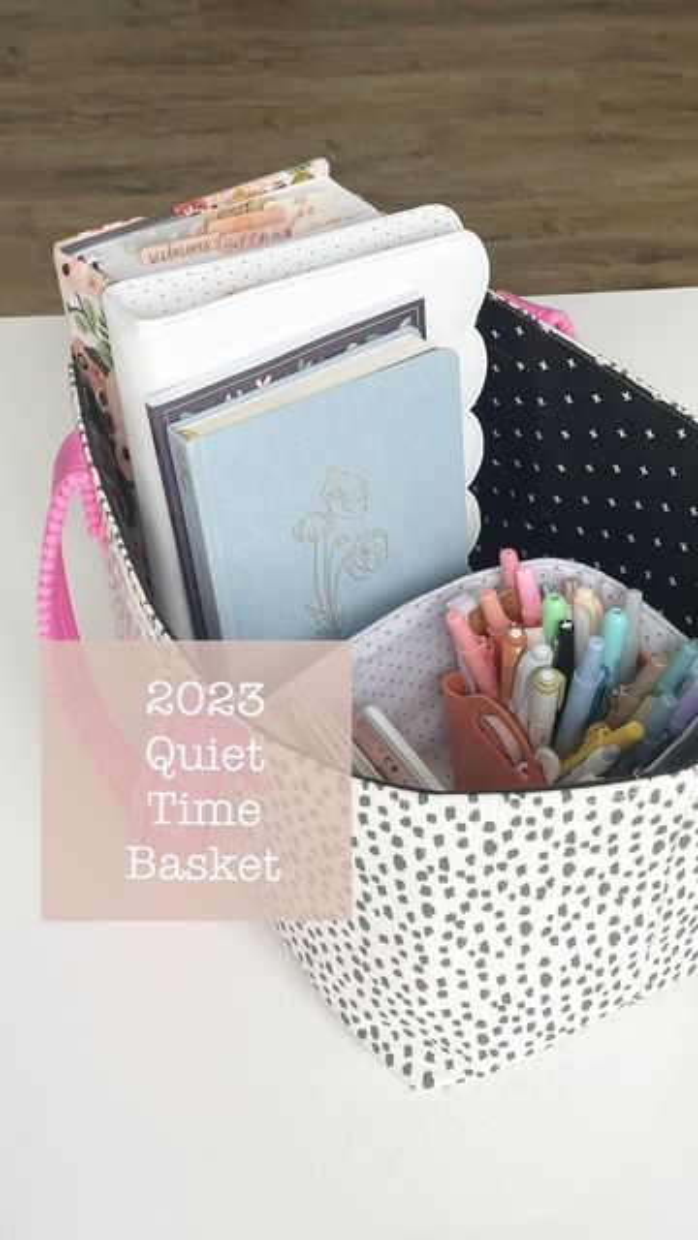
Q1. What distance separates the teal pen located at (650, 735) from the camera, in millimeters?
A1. 1278 mm, roughly.

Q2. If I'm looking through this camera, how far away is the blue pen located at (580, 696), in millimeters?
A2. Roughly 1285 mm.

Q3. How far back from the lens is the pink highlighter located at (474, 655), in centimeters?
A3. Depth: 130.4 cm.

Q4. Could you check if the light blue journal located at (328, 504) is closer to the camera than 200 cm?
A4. Yes

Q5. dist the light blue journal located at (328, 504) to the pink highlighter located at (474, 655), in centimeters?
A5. Best guess: 11.0 cm.

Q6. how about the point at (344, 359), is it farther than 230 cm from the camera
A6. No

